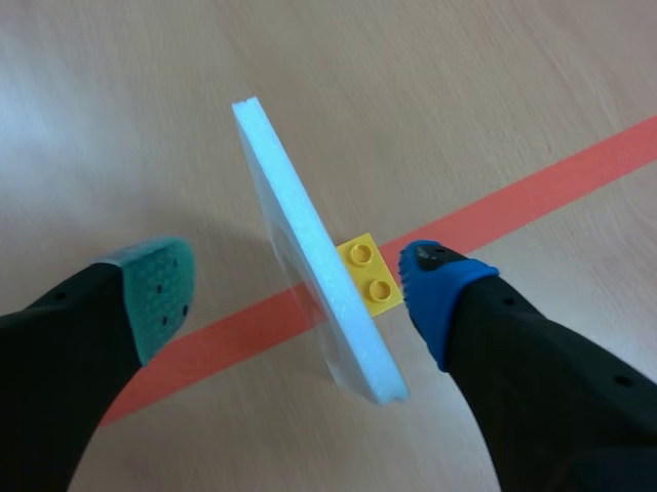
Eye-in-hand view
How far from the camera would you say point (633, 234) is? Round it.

18cm

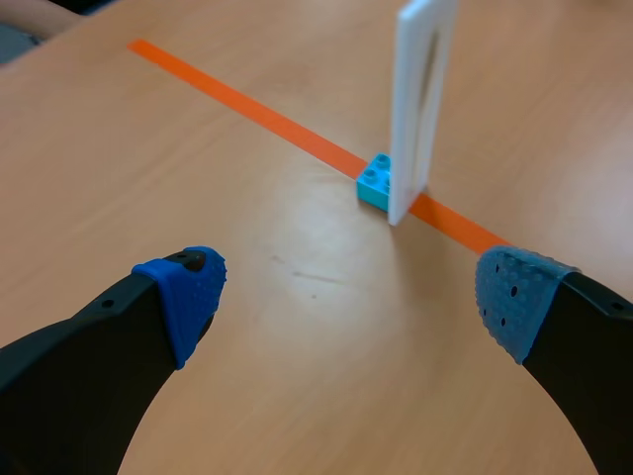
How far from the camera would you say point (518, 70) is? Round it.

33cm

